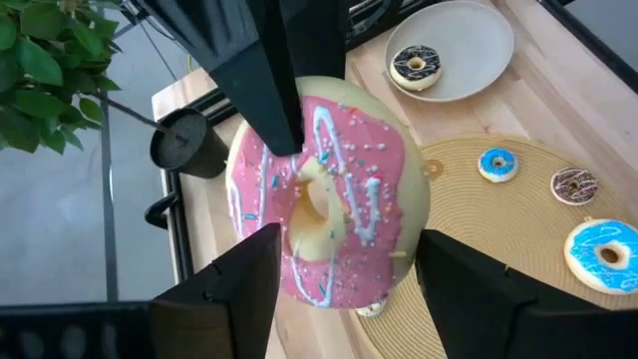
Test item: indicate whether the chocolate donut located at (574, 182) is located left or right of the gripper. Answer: Right.
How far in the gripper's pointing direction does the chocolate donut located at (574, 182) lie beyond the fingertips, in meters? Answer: About 0.291 m.
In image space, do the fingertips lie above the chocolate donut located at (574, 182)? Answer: No.
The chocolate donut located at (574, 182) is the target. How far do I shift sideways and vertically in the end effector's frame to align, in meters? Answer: 0.314 m to the right / 0.085 m down.
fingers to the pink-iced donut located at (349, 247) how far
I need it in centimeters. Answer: About 0.8 cm.
